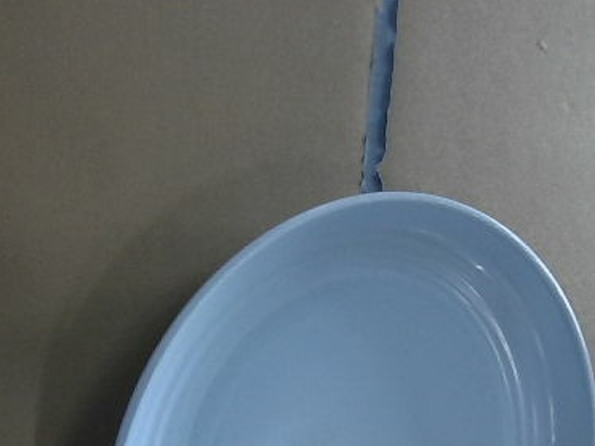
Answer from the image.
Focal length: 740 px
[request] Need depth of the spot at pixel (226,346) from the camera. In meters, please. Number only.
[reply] 0.231
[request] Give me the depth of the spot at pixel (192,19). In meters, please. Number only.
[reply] 0.242
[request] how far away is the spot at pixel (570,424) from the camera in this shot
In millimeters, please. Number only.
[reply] 297
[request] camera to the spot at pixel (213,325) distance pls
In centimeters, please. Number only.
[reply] 22.1
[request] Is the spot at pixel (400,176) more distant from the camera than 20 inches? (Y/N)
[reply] N
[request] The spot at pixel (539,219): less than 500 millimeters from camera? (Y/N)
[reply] Y
